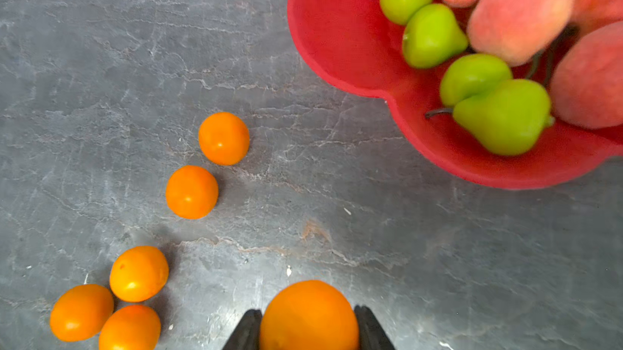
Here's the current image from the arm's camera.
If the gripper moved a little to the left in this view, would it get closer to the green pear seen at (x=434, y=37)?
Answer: no
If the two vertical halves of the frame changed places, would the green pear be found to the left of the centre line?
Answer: yes
